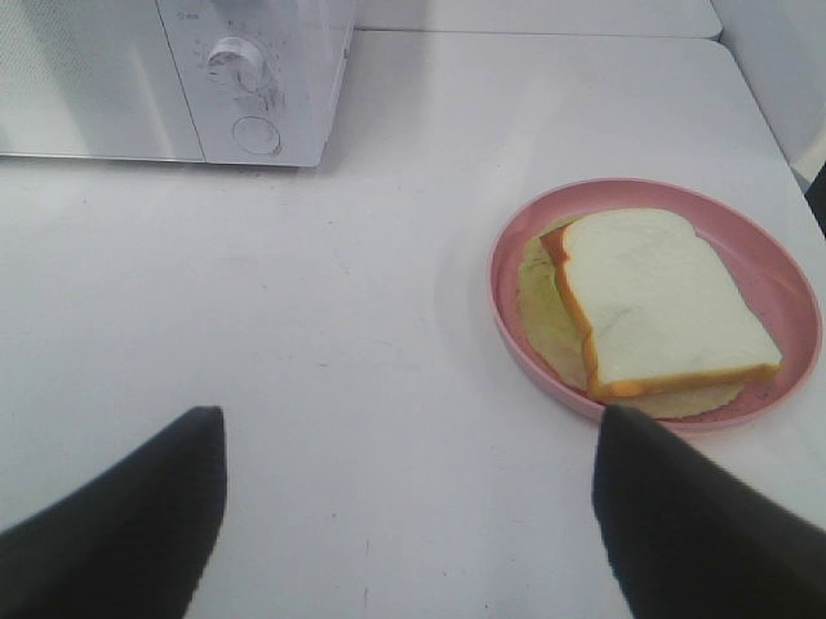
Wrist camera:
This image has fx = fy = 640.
Judging by the image, how wide do you think the small round recessed button near [256, 136] is?
Answer:
about 3.6 cm
How far away from the viewer does the sandwich sit?
Answer:
about 38.1 cm
How far is the small round recessed button near [256, 136] from me, looking through this camera?
Answer:
about 49.9 cm
Compared to 30 cm, is the sandwich wider? Yes or no?
Answer:
no
Along the viewing direction, how far away is the pink plate?
Answer:
about 43.9 cm
Work out how far the sandwich near [635, 310] is from the pink plate near [776, 289].
Answer:
about 12.8 cm
